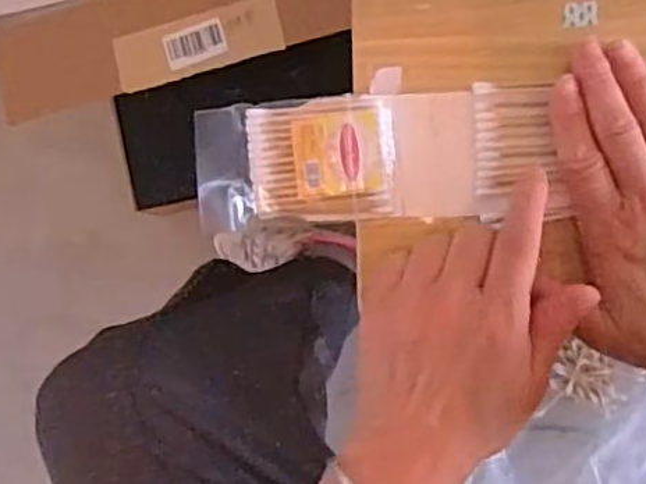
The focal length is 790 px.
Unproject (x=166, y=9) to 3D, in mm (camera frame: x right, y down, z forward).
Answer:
(-236, -351, 1195)

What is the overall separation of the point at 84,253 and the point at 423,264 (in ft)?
3.117

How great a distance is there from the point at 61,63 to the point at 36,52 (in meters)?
0.037

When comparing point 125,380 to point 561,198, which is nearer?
point 561,198

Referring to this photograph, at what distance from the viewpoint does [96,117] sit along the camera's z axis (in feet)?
3.865

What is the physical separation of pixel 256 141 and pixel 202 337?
0.251 meters

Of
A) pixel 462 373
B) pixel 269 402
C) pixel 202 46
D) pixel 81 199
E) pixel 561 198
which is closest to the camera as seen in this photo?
pixel 462 373

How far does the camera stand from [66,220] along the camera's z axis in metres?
1.231

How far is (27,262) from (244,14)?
2.325ft

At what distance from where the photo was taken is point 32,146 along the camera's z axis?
119.2 cm

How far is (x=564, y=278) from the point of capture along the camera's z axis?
399 millimetres

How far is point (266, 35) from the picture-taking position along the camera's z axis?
0.693 meters

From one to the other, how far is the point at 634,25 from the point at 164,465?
37.0 cm

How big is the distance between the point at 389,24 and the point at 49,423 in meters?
0.336

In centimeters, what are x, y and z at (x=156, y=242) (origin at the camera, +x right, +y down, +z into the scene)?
(-25.5, 0.1, 122.0)

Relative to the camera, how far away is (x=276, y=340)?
65.7cm

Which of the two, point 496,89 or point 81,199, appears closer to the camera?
point 496,89

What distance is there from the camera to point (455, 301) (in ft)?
1.196

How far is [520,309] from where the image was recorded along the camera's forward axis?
1.170ft

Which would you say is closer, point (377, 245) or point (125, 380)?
point (377, 245)

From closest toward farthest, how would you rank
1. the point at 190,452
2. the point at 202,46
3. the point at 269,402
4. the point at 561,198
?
the point at 561,198 → the point at 190,452 → the point at 269,402 → the point at 202,46

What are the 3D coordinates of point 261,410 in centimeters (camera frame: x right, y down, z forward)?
(-4.3, 11.9, 55.5)

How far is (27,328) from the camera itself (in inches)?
48.83
